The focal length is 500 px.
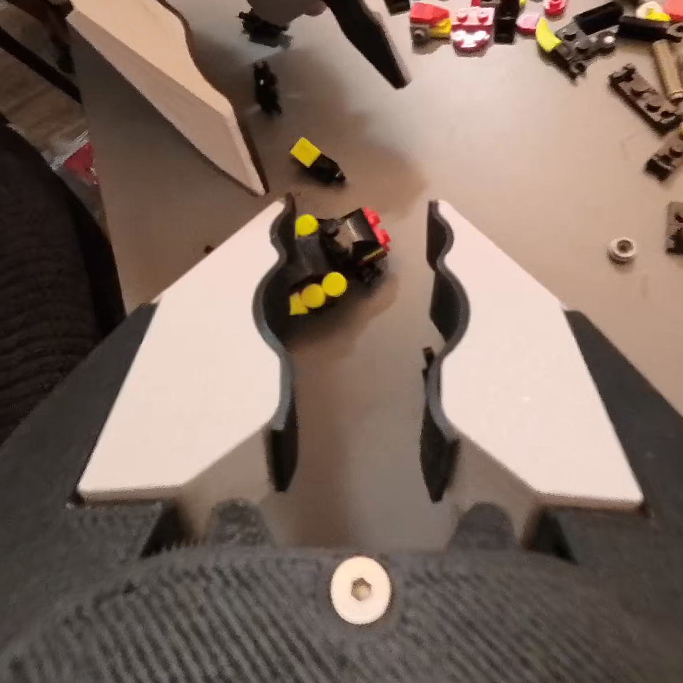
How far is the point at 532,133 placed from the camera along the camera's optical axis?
0.169 m

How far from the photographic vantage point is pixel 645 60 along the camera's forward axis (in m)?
0.160

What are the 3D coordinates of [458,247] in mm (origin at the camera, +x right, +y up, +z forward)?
(26, 22, 105)

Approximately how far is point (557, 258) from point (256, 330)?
11.7 centimetres

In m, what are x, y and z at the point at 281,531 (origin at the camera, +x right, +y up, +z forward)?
(-0.019, -0.059, 0.180)

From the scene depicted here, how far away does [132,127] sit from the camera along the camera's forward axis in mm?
224

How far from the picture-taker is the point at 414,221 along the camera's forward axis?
179mm

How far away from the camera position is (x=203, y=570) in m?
0.058

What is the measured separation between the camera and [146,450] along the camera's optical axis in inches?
2.85

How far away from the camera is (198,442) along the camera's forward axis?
0.073 meters

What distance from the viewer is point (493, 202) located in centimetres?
17.0

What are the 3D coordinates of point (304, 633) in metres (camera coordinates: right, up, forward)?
(-0.003, -0.026, 0.053)

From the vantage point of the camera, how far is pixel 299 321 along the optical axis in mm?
187
